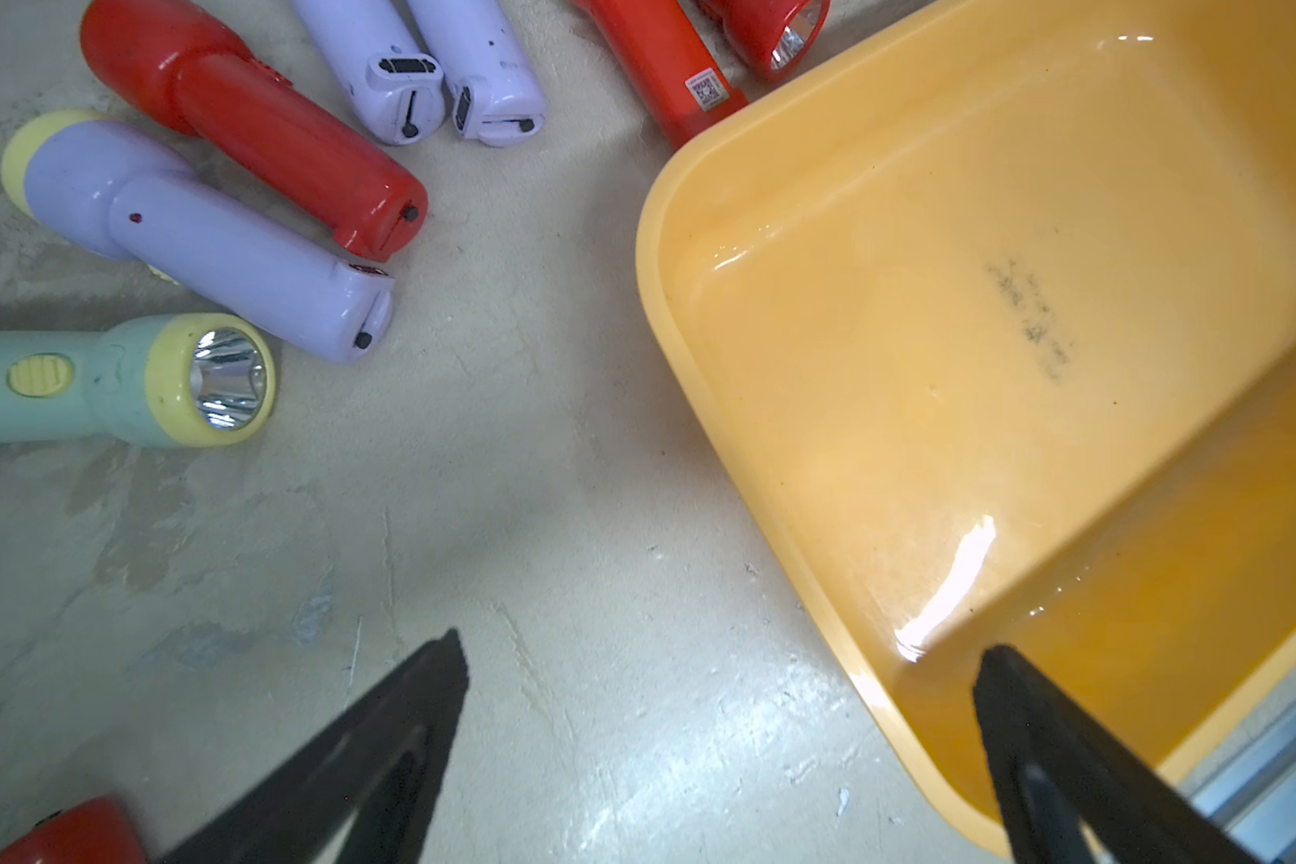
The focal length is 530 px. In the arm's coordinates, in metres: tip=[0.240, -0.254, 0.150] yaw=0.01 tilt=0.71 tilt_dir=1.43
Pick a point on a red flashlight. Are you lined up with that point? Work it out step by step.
Red flashlight: at (168, 57)
Going straight down, the gripper lands at: (686, 580)
Offset right in the picture ≈ -0.199 m
Offset up in the picture ≈ 0.182 m
Picture right, in the arm's axes = (cos(yaw), sin(yaw)) = (cos(0.01), sin(0.01)) = (1.000, 0.010)
Picture up, in the arm's axes = (-sin(yaw), cos(yaw)) = (-0.010, 1.000)
Move = offset right · picture right + offset up · picture up = -0.199 · (1.000, 0.010) + 0.182 · (-0.010, 1.000) = (-0.201, 0.180) m
New position = tip + move = (0.240, -0.254) + (-0.201, 0.180) = (0.039, -0.074) m
Distance to move = √((-0.201)² + 0.180²) = 0.270 m
Lined up (within 0.02 m)? 0.270 ≥ 0.02, so no
